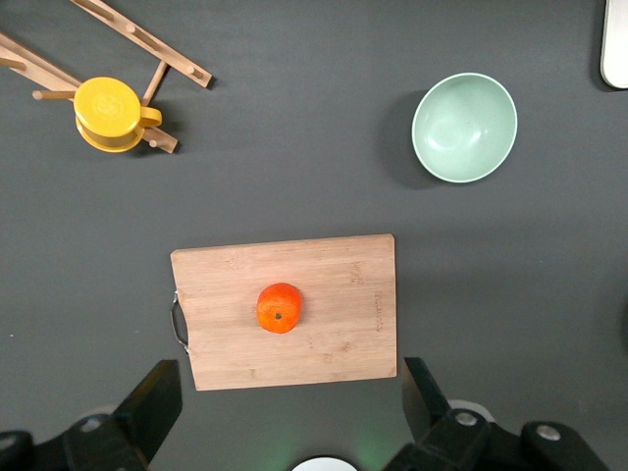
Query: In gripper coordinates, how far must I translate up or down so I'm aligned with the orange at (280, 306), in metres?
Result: 0.06m down
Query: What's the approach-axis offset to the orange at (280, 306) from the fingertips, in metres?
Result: 0.36m
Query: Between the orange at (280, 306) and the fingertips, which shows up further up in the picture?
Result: the orange at (280, 306)
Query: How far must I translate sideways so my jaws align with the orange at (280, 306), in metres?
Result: 0.04m to the left
